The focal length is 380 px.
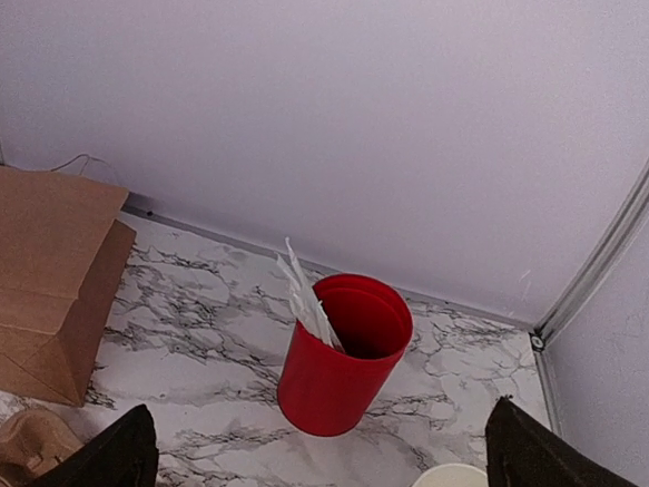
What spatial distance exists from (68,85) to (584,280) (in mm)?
943

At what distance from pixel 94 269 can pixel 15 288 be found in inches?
4.97

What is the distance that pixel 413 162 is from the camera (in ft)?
1.696

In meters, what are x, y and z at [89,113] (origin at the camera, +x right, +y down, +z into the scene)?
(-0.399, -0.221, 0.544)

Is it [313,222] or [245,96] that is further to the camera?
[313,222]

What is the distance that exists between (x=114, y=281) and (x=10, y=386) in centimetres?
20.8

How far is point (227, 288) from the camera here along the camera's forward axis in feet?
1.743

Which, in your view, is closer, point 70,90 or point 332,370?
point 332,370

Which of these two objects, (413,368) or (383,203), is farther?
(383,203)

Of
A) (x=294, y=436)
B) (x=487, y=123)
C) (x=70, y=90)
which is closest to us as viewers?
(x=294, y=436)

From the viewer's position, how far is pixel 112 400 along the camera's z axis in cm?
35.1

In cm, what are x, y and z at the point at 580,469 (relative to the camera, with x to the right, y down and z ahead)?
(5.2, 4.6, 5.7)

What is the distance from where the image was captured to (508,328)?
599mm

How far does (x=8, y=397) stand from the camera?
0.993ft

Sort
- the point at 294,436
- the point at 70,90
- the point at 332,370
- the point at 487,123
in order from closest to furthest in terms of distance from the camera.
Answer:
the point at 332,370
the point at 294,436
the point at 487,123
the point at 70,90

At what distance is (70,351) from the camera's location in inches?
12.01

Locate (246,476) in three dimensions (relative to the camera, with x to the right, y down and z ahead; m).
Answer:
(-0.077, 0.233, 0.332)

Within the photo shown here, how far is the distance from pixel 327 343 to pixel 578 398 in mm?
481

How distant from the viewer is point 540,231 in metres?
0.539

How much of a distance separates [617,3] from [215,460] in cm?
72.7

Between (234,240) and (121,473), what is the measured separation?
1.825ft

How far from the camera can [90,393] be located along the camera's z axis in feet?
1.143

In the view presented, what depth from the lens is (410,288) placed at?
638mm
